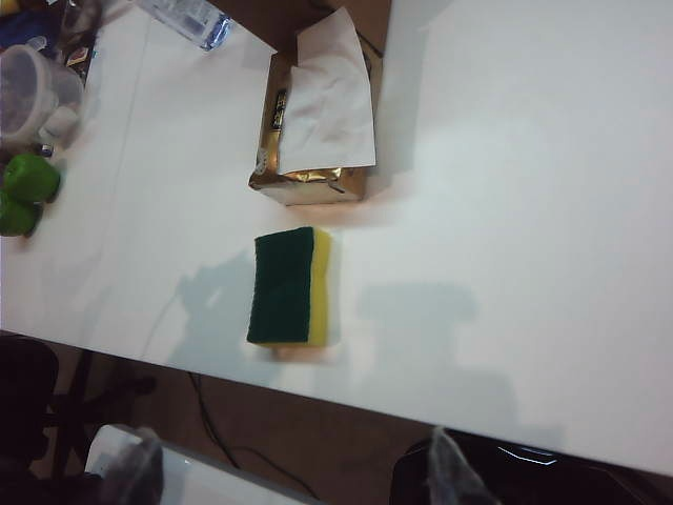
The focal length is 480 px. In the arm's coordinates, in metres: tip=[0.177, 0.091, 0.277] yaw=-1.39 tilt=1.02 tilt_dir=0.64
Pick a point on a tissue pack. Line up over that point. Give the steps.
Tissue pack: pixel (318, 126)
Going straight down, the gripper lands at: (580, 425)
Gap right in the picture ≈ -0.158 m
Gap up in the picture ≈ 0.230 m
Picture right, in the arm's axes = (cos(yaw), sin(yaw)) = (cos(-1.39), sin(-1.39)) = (0.180, -0.984)
Picture up, in the arm's axes = (-sin(yaw), cos(yaw)) = (0.984, 0.180)
Move = gap right × picture right + gap up × picture up = -0.158 × (0.180, -0.984) + 0.230 × (0.984, 0.180) = (0.198, 0.197) m
Goal = tip + move = (0.177, 0.091) + (0.198, 0.197) = (0.375, 0.288) m
Distance to move = √(0.198² + 0.197²) = 0.279 m
Lined up before the move (within 0.02 m)? 0.279 ≥ 0.02, so no
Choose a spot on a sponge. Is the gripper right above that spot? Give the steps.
Sponge: pixel (289, 287)
Going straight down, the gripper lands at: (580, 425)
Gap right in the picture ≈ -0.215 m
Gap up in the picture ≈ 0.107 m
Picture right, in the arm's axes = (cos(yaw), sin(yaw)) = (cos(-1.39), sin(-1.39)) = (0.180, -0.984)
Picture up, in the arm's axes = (-sin(yaw), cos(yaw)) = (0.984, 0.180)
Move = gap right × picture right + gap up × picture up = -0.215 × (0.180, -0.984) + 0.107 × (0.984, 0.180) = (0.067, 0.231) m
Goal = tip + move = (0.177, 0.091) + (0.067, 0.231) = (0.244, 0.322) m
Distance to move = √(0.067² + 0.231²) = 0.241 m
Lined up (within 0.02 m)? 0.241 ≥ 0.02, so no
